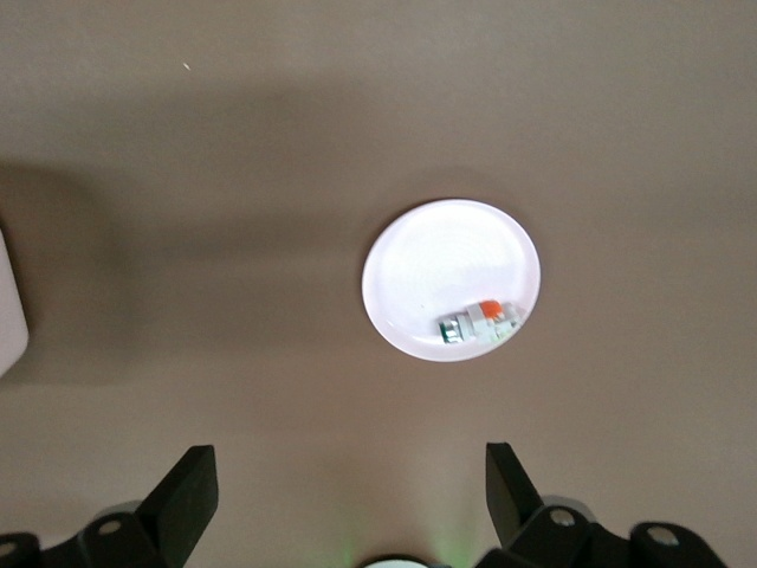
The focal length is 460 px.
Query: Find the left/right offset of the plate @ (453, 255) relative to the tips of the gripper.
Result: Close to 8.9 cm right.
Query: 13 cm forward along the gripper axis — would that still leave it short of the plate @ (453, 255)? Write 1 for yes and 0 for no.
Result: 1
